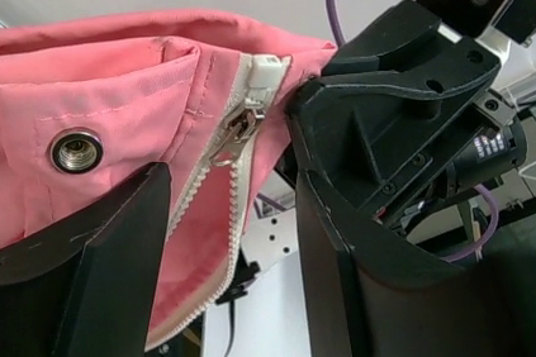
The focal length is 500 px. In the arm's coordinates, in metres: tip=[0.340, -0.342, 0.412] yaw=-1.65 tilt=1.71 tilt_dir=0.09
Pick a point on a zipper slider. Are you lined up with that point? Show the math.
Zipper slider: at (242, 124)
Where the gripper would land if lowered vertically: (192, 199)
Error right in the picture ≈ -0.006 m, ignoring height (the point only appears right of the landing spot because of the viewpoint)
Error up in the picture ≈ 0.012 m
Picture right, in the arm's axes = (cos(yaw), sin(yaw)) = (cos(-1.65), sin(-1.65)) = (-0.079, -0.997)
Picture up, in the arm's axes = (-sin(yaw), cos(yaw)) = (0.997, -0.079)
Move = error right * picture right + error up * picture up = -0.006 * (-0.079, -0.997) + 0.012 * (0.997, -0.079) = (0.012, 0.005) m
Target = tip + move = (0.340, -0.342) + (0.012, 0.005) = (0.352, -0.337) m
Length of the move = sqrt(0.012^2 + 0.005^2) = 0.013 m
Lined up (within 0.02 m)? 0.013 < 0.02, so yes
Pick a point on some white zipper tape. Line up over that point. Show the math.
White zipper tape: at (238, 180)
Where the gripper would land if lowered vertically: (192, 199)
Error right in the picture ≈ 0.008 m
Error up in the picture ≈ 0.009 m
Picture right, in the arm's axes = (cos(yaw), sin(yaw)) = (cos(-1.65), sin(-1.65)) = (-0.079, -0.997)
Picture up, in the arm's axes = (-sin(yaw), cos(yaw)) = (0.997, -0.079)
Move = error right * picture right + error up * picture up = 0.008 * (-0.079, -0.997) + 0.009 * (0.997, -0.079) = (0.008, -0.009) m
Target = tip + move = (0.340, -0.342) + (0.008, -0.009) = (0.348, -0.351) m
Length of the move = sqrt(0.008^2 + (-0.009)^2) = 0.012 m
Lined up already (within 0.02 m)? 0.012 < 0.02, so yes
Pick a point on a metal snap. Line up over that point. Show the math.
Metal snap: at (76, 151)
Where the gripper would land if lowered vertically: (192, 199)
Error right in the picture ≈ -0.042 m
Error up in the picture ≈ -0.015 m, ignoring height (the point only appears above the landing spot because of the viewpoint)
Picture right, in the arm's axes = (cos(yaw), sin(yaw)) = (cos(-1.65), sin(-1.65)) = (-0.079, -0.997)
Picture up, in the arm's axes = (-sin(yaw), cos(yaw)) = (0.997, -0.079)
Move = error right * picture right + error up * picture up = -0.042 * (-0.079, -0.997) + (-0.015) * (0.997, -0.079) = (-0.012, 0.043) m
Target = tip + move = (0.340, -0.342) + (-0.012, 0.043) = (0.328, -0.299) m
Length of the move = sqrt((-0.012)^2 + 0.043^2) = 0.045 m
Lined up already (within 0.02 m)? 0.045 >= 0.02, so no
